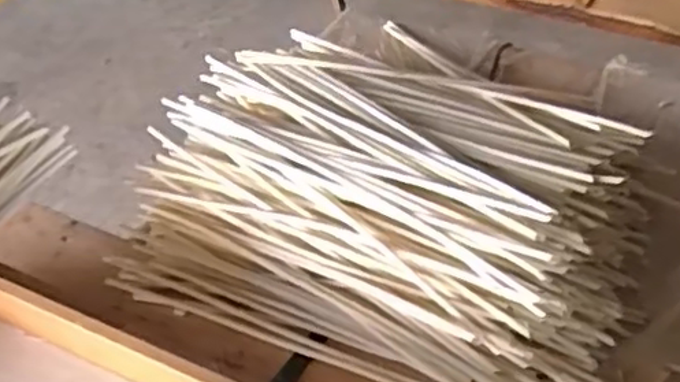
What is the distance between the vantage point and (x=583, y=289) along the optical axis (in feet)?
2.585

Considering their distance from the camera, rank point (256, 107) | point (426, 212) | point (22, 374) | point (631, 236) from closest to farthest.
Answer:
1. point (22, 374)
2. point (426, 212)
3. point (631, 236)
4. point (256, 107)

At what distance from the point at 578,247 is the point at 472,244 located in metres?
0.099

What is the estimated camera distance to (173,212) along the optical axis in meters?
0.945

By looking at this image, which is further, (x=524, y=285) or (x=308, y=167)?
(x=308, y=167)

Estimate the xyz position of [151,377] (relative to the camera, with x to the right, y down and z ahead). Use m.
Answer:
(-0.154, 0.153, 0.673)

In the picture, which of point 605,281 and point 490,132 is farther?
point 490,132

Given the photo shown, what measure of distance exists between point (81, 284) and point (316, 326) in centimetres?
29.4

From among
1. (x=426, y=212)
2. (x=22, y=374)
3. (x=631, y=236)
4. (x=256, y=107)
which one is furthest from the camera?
(x=256, y=107)

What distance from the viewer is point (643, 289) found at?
2.759 feet

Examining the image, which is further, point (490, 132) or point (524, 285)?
point (490, 132)

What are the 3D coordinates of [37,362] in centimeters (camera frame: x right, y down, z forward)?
(-26.0, 14.8, 71.6)

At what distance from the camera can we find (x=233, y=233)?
89.0 centimetres

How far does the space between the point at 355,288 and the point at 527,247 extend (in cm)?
17.9

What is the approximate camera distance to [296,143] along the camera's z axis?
3.005 ft

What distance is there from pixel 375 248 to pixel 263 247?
0.420 ft

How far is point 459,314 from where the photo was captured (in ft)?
2.474

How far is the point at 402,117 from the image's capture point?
3.172 feet

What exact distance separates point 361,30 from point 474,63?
210 mm

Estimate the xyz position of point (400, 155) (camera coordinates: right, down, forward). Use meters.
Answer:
(0.064, -0.037, 0.861)

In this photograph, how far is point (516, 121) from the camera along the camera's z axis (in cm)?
95.4

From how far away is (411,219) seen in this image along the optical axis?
0.805 meters

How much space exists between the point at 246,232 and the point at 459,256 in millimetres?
238
